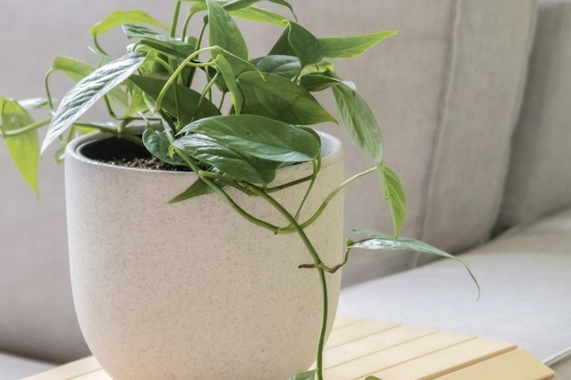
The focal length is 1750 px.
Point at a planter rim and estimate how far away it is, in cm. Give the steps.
Pixel: (80, 140)
Edges: (64, 157), (339, 157)
Size in pixels = 339 - 64 = 275 px
True size: about 15.6 cm
Distance from the camera = focal length * true size / size in pixels = 1750 * 15.6 / 275 = 99.3 cm
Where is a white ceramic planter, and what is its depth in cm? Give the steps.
Pixel: (196, 280)
Edges: (70, 241), (331, 321)
Size in pixels = sqrt((331 - 70)^2 + (321 - 241)^2) = 273 px
True size: about 15.1 cm
Distance from the camera = focal length * true size / size in pixels = 1750 * 15.1 / 273 = 96.8 cm
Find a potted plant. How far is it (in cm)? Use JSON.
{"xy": [210, 198], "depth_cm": 94.7}
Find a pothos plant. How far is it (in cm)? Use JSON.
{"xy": [225, 129], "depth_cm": 90.9}
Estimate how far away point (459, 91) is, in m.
1.300
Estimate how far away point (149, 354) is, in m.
0.974
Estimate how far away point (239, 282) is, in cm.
95.9
